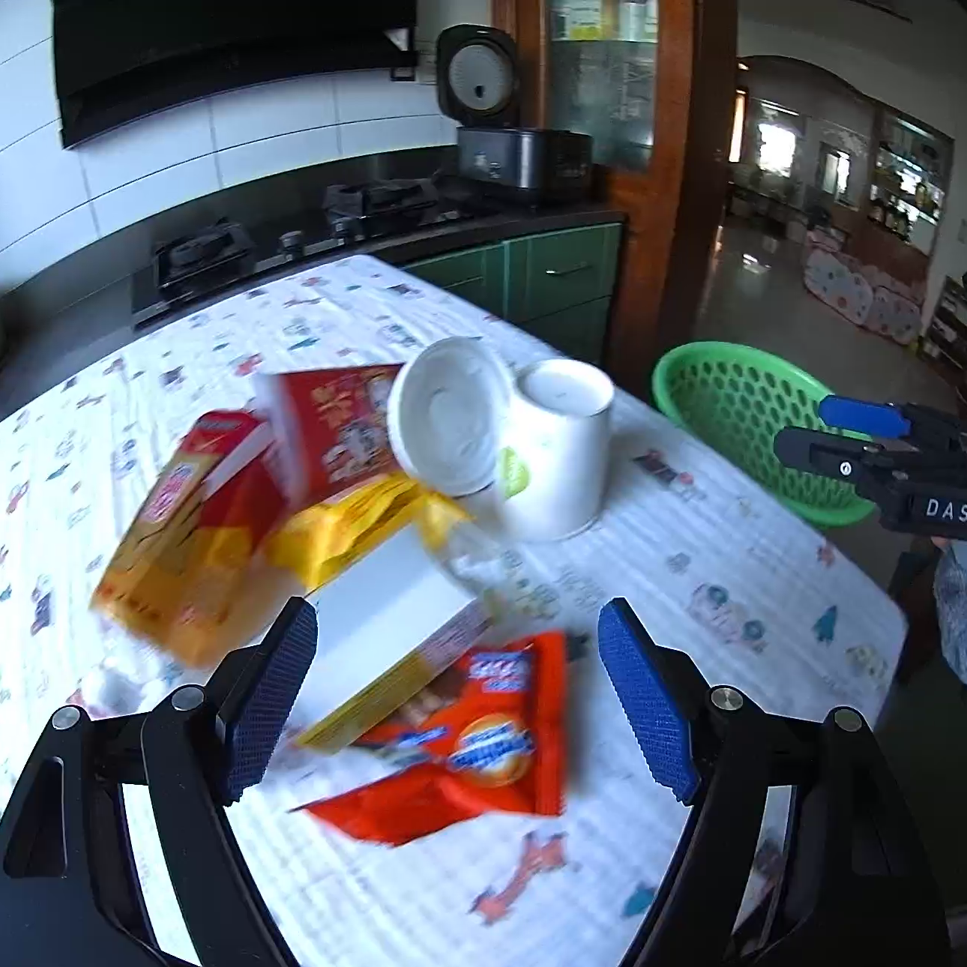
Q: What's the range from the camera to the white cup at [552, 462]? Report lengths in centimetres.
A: 22.6
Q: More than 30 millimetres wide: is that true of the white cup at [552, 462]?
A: yes
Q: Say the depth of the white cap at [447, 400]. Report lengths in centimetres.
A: 28.1
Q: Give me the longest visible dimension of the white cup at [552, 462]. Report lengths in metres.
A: 0.102
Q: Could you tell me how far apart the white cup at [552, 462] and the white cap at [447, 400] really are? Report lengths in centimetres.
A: 8.6
